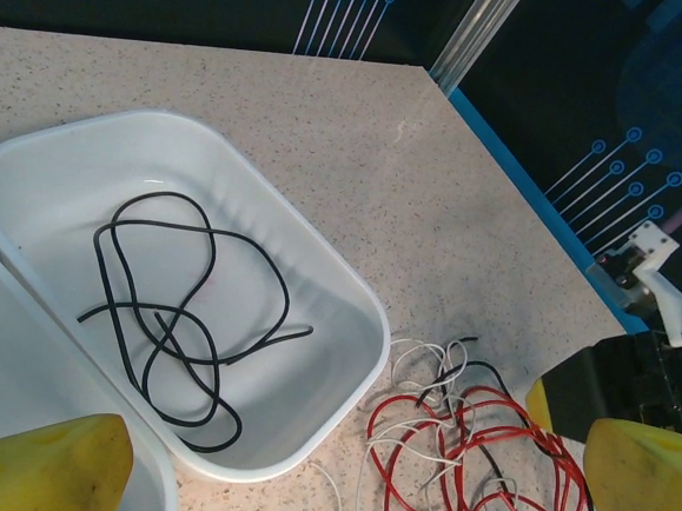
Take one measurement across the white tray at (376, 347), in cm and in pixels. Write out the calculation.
Actual size ≈ 24.5 cm
Edge pixels: (54, 128), (328, 433)
Size in pixels = sqrt((328 - 54)^2 + (433 - 128)^2) = 410 px
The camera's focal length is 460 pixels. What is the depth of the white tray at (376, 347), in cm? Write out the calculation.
Distance = focal length * actual size / size in pixels = 460 * 24.5 / 410 = 27.5 cm
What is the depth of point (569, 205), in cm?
64.4
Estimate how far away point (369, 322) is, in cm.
31.5
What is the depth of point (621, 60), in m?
0.558
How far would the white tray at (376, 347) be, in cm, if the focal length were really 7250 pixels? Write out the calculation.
Distance = focal length * actual size / size in pixels = 7250 * 24.5 / 410 = 433.2 cm
